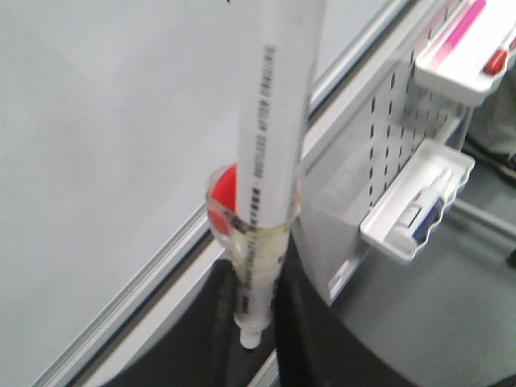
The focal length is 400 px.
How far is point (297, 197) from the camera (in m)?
0.104
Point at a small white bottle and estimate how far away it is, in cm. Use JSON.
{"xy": [407, 234], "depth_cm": 56.3}
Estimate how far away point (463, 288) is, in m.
0.983
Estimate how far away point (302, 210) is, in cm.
38.4
